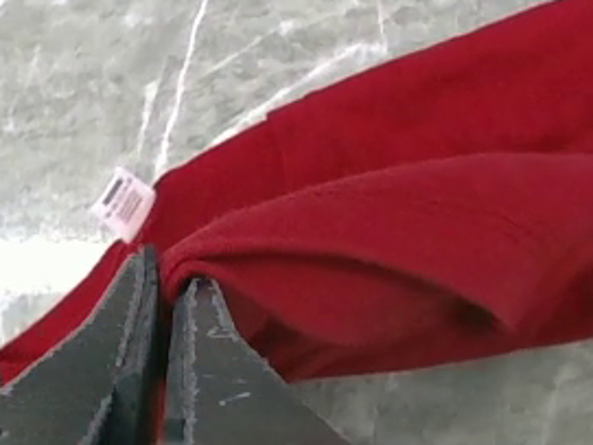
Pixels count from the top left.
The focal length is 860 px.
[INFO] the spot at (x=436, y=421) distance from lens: 38.2 cm
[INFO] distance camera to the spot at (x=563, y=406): 38.7 cm
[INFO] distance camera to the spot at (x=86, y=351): 9.9 cm
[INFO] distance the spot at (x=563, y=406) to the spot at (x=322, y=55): 19.0 cm
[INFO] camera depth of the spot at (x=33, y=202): 38.5 cm
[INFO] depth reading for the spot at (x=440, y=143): 38.1 cm
